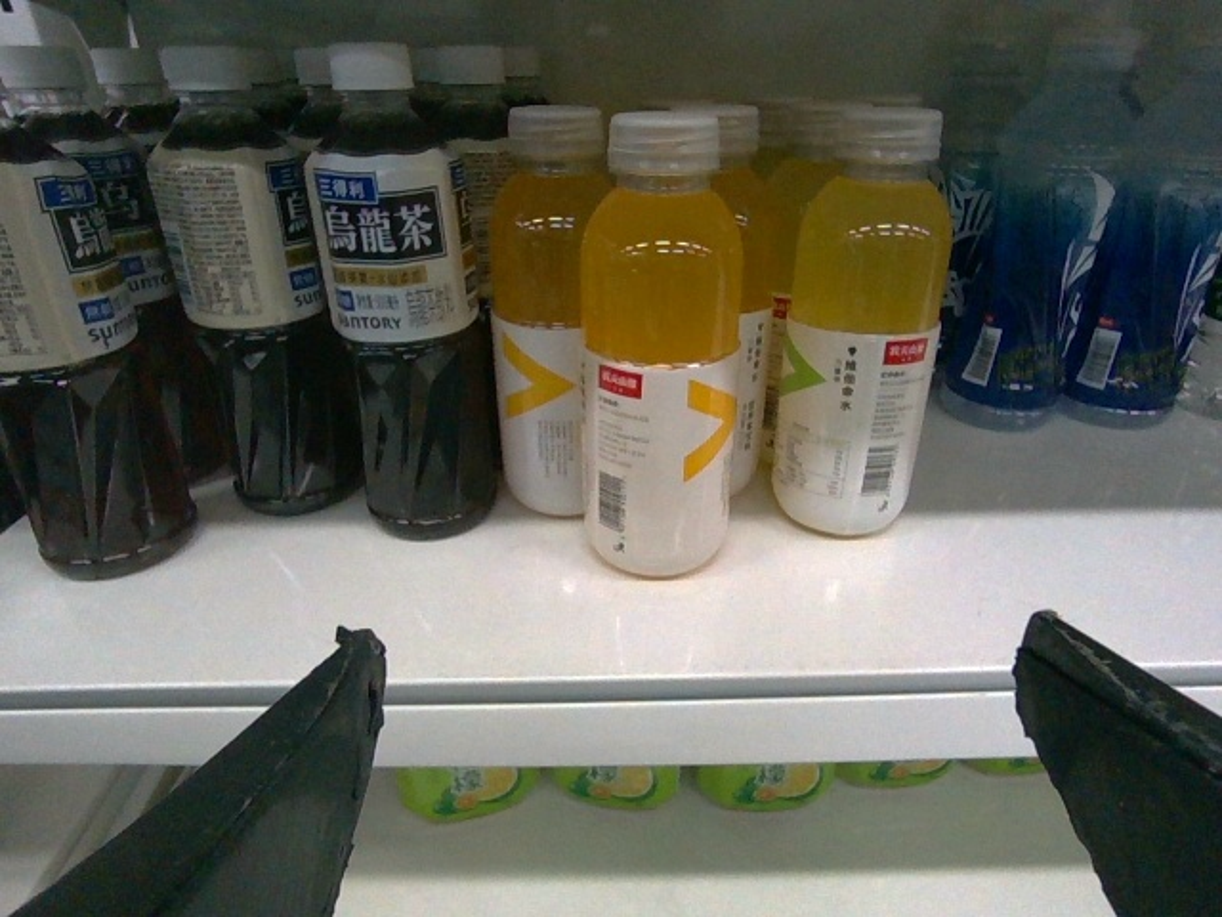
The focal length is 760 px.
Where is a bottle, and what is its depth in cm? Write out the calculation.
Location: (875, 228)
Endpoints: (833, 534), (892, 110)
Size in pixels = sqrt((892 - 833)^2 + (534 - 110)^2) = 428 px
Real size: about 18.3 cm
Depth = focal length * real size / size in pixels = 760 * 18.3 / 428 = 32.5 cm
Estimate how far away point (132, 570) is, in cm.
33.9
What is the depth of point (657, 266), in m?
0.276
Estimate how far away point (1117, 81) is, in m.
0.422
